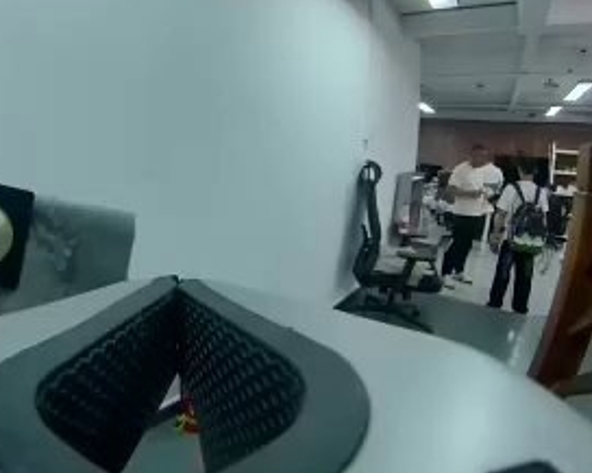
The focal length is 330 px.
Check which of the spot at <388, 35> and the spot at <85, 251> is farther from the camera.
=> The spot at <388, 35>
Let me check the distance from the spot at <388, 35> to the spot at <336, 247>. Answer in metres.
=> 1.80 meters
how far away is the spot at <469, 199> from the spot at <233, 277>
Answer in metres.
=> 3.49 meters
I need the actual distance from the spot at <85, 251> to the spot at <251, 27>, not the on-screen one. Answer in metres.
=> 1.18 meters
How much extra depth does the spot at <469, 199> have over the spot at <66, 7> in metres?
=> 3.50 meters
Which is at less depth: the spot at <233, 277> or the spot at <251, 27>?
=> The spot at <251, 27>
